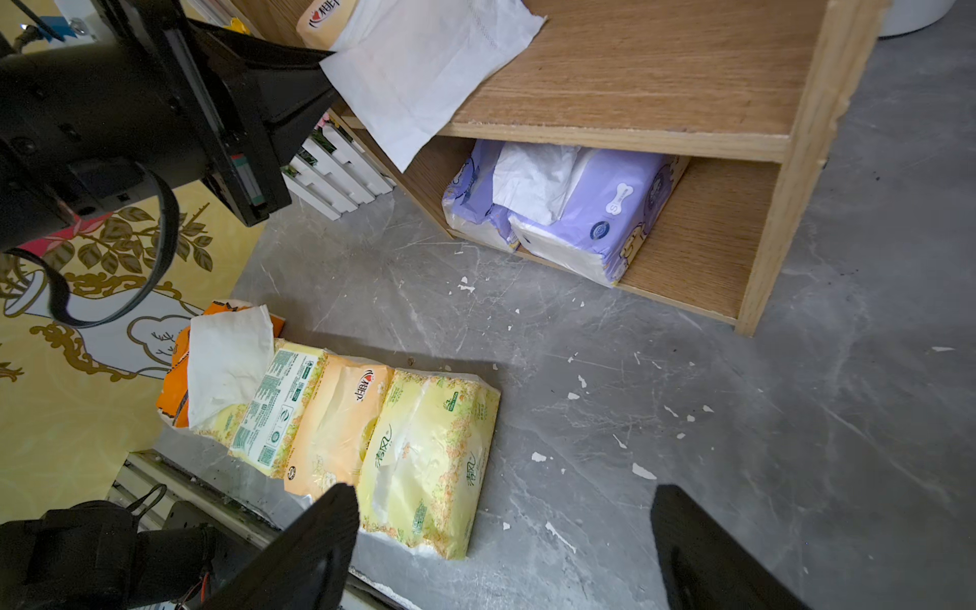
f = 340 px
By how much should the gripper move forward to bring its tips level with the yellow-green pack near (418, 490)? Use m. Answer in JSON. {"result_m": 0.108}
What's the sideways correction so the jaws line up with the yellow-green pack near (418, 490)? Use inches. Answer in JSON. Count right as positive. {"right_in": -2.4}
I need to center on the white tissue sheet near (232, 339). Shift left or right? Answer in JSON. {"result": "left"}
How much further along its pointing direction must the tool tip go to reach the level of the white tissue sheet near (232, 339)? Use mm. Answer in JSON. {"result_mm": 276}
